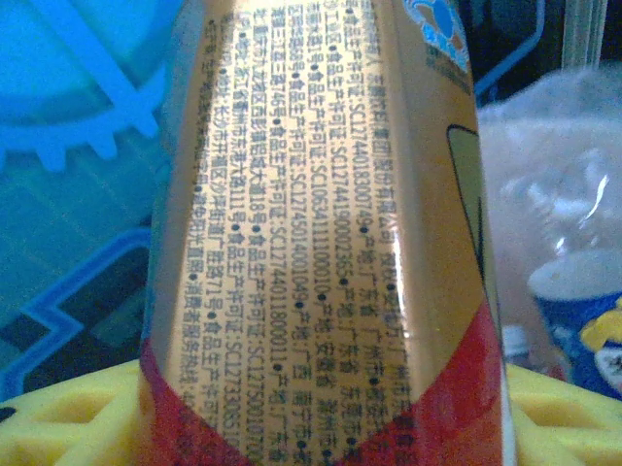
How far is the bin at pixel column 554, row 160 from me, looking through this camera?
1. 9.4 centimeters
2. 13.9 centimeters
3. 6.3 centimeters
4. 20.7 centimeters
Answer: 4
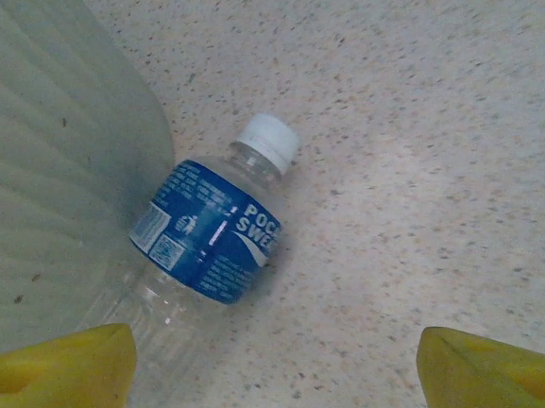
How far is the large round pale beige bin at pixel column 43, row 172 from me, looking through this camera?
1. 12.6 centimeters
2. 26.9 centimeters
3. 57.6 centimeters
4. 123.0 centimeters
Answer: 1
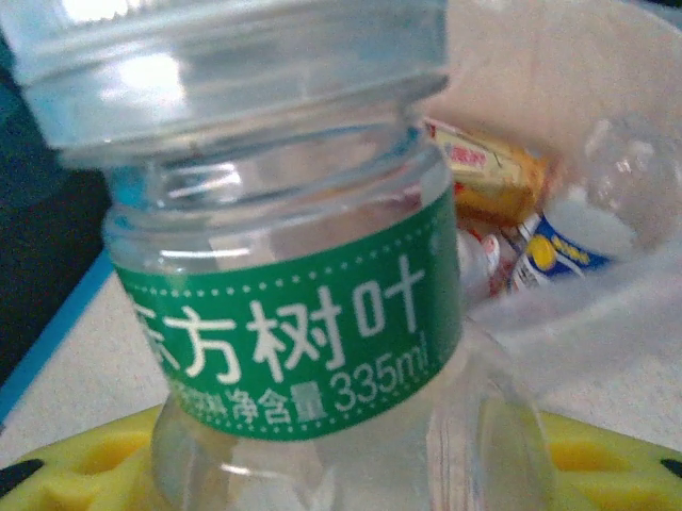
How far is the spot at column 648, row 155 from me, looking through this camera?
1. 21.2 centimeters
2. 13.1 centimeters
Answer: 1
